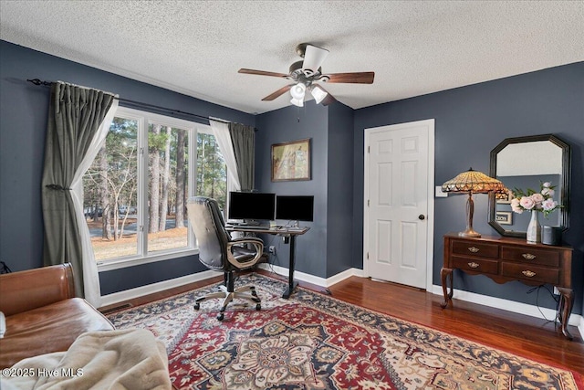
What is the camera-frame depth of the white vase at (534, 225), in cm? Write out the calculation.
Edge pixels: (533, 210), (533, 243)
Physical size across the line of sight ≈ 32.1 cm
Size in pixels = 243 − 210 = 33 px
Focal length ≈ 260 px
Distance = focal length × physical size / size in pixels = 260 × 32.1 / 33 = 252.9 cm
